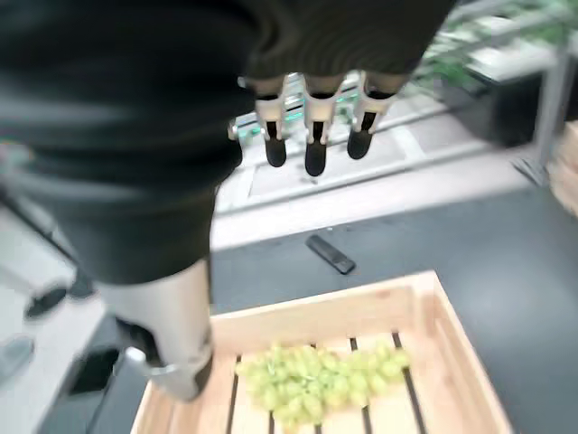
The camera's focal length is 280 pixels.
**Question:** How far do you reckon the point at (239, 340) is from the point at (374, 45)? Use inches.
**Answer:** 21.5 inches

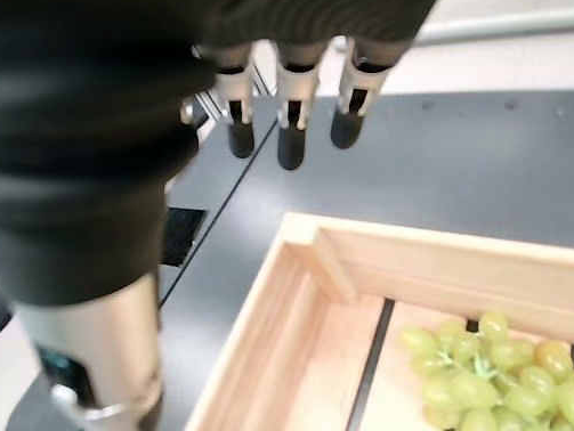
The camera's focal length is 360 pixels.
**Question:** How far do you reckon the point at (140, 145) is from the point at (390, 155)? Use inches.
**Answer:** 20.6 inches

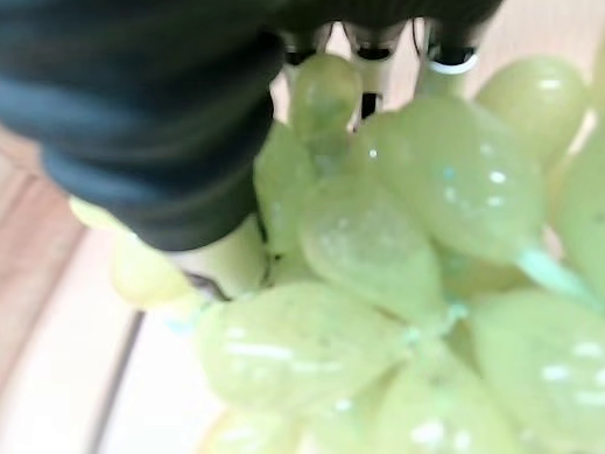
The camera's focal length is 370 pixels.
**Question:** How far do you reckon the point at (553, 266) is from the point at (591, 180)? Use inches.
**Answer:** 0.7 inches

